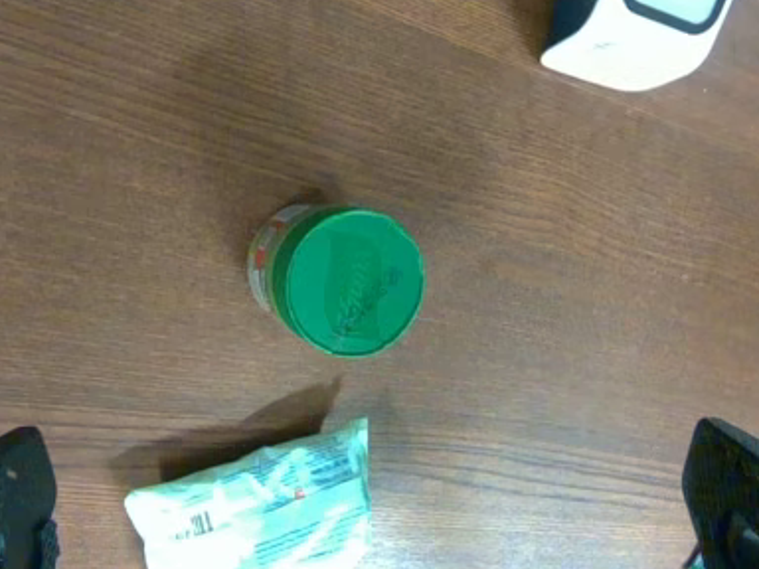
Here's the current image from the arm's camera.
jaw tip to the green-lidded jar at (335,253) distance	7 in
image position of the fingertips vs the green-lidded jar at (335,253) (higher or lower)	lower
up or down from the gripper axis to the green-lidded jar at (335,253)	down
